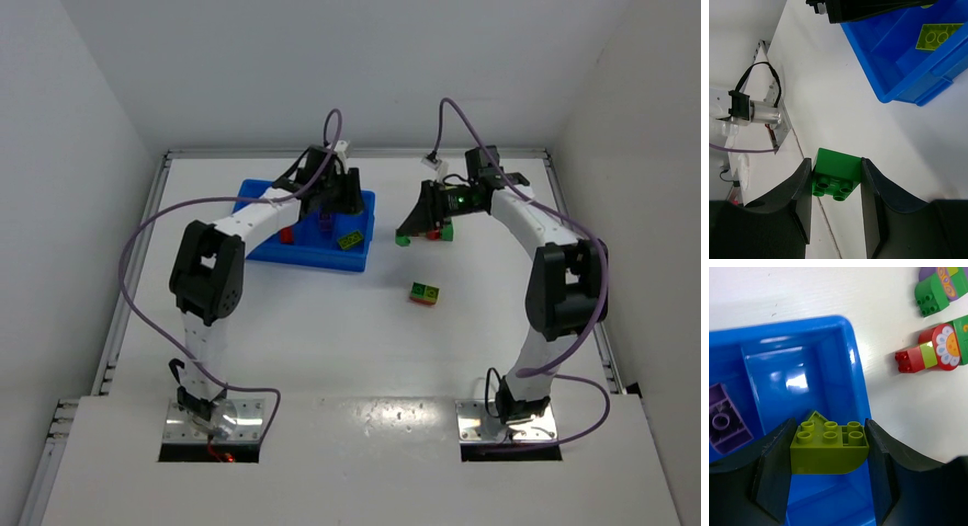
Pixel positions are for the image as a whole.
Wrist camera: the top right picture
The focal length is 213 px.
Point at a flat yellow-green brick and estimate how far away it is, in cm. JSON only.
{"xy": [938, 33], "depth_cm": 26.0}
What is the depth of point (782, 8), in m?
0.745
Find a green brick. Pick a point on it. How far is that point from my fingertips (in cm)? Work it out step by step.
Where the fingertips would meet: at (837, 163), depth ≈ 14.9 cm
Green brick: at (837, 168), depth ≈ 14.0 cm
Ahead = object depth - fingertip depth = 14.0 - 14.9 = -0.9 cm
Right of the fingertips ≈ 0.0 cm
Down from the fingertips ≈ 0.2 cm
Distance = sqrt(ahead^2 + right^2 + down^2) = sqrt((-0.9)^2 + 0.0^2 + 0.2^2) = 0.9 cm
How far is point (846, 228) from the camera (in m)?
0.409
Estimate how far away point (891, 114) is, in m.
0.339
